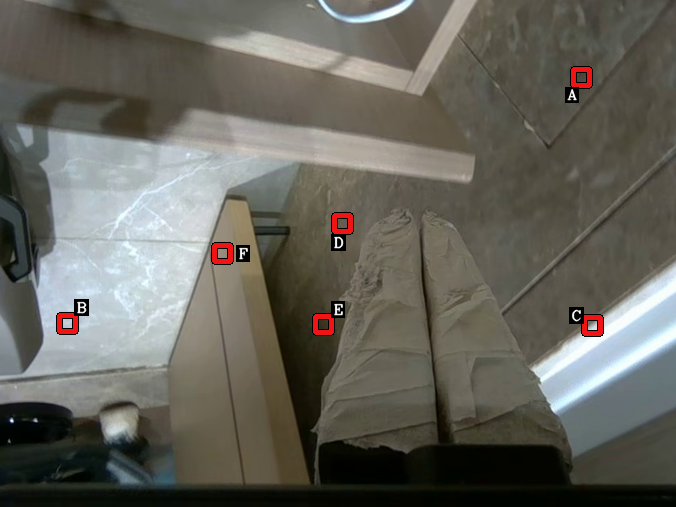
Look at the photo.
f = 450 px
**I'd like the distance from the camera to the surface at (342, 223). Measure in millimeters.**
760 millimetres

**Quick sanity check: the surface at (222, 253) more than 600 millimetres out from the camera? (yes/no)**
yes

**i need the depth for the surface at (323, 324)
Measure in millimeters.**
808 millimetres

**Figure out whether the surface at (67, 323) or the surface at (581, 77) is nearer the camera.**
the surface at (581, 77)

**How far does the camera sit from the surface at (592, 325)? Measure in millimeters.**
354 millimetres

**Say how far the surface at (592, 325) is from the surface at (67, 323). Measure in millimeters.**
1179 millimetres

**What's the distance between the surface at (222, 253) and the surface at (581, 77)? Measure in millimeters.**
741 millimetres

